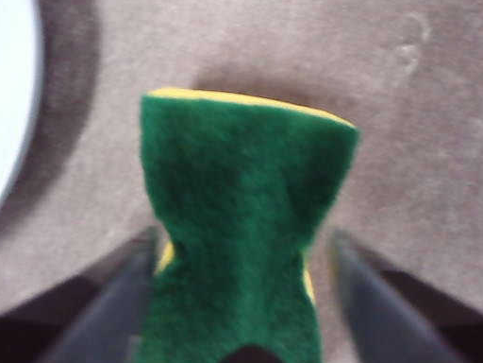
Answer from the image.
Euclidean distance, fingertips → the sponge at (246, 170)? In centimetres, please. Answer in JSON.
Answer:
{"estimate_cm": 2}
